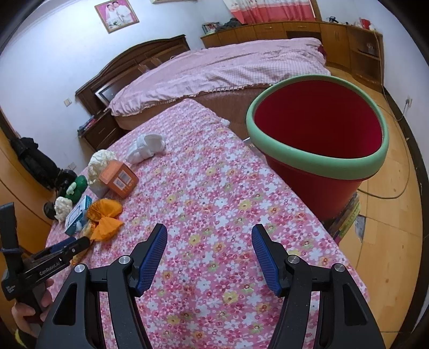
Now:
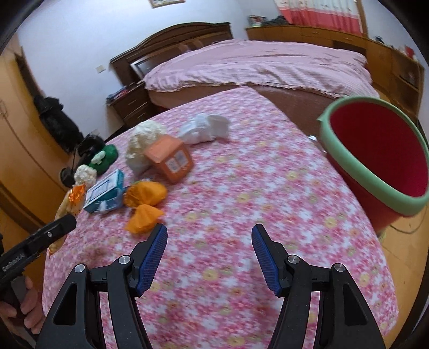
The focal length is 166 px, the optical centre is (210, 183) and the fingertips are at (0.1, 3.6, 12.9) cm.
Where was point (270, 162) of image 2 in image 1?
[194, 164]
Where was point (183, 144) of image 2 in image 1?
[123, 165]
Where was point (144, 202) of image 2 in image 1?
[105, 215]
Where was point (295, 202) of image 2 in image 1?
[212, 193]
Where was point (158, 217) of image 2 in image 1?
[118, 225]
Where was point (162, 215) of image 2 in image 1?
[120, 223]
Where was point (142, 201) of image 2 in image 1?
[103, 215]
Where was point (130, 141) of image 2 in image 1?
[89, 170]
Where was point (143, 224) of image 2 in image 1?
[107, 231]
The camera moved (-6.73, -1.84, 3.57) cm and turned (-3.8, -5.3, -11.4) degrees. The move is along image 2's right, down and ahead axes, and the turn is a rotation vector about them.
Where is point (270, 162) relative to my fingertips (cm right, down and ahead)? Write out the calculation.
Match in image 1: (194, 164)
Lens distortion: small
With the camera's turn undone = (194, 164) rotated by (3.8, 5.3, 11.4) degrees = (214, 152)
Parallax in x = 214 − 270 = -56 px
Pixels from centre = 214 − 210 = 4 px
Depth = (focal length × move right − pixels from centre × move ahead) / parallax = (166 × (-6.73) − 4 × 3.57) / (-56) = (-1117.18 − 14.28) / (-56) = -1131.46 / (-56) = 20.2 cm
Right of the camera ≈ 7.6 cm
Down from the camera ≈ -2.7 cm
From the fingertips = (right, down, depth) − fingertips = (7.6, -2.7, 20.2) − (0.1, 3.6, 12.9) = (7.5, -6.3, 7.3) cm
Between the fingers? no
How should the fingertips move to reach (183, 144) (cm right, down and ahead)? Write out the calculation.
Match in image 1: (123, 165)
Lens distortion: too large to triangulate
Depth by eye ≈ 20.2 cm
Right of the camera ≈ -3.5 cm
Down from the camera ≈ -4.9 cm
From the fingertips = (right, down, depth) − fingertips = (-3.5, -4.9, 20.2) − (0.1, 3.6, 12.9) = (-3.6, -8.5, 7.3) cm
Between the fingers? no
